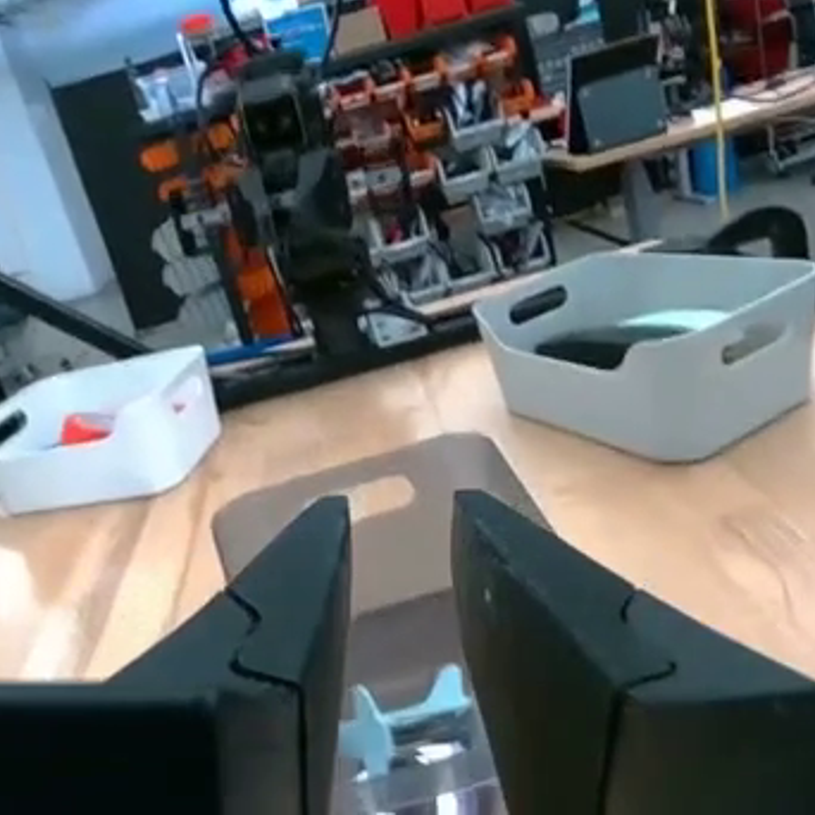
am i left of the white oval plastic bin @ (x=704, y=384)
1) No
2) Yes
2
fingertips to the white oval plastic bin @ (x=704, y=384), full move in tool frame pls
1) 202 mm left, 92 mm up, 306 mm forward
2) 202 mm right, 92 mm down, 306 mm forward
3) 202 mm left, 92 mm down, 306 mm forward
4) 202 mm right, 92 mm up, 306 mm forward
2
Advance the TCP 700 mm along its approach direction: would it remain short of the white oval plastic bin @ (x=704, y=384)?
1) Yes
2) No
2
